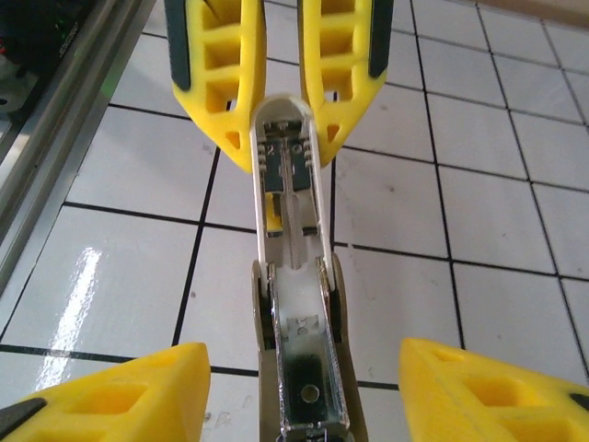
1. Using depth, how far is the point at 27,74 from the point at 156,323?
23.9 centimetres
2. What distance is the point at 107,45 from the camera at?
34.4 centimetres
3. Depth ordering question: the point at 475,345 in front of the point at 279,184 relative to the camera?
no
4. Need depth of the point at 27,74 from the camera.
29.8 centimetres
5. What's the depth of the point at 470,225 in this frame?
31.7 centimetres
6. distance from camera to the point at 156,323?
23.2 centimetres
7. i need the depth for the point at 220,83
11.3 centimetres
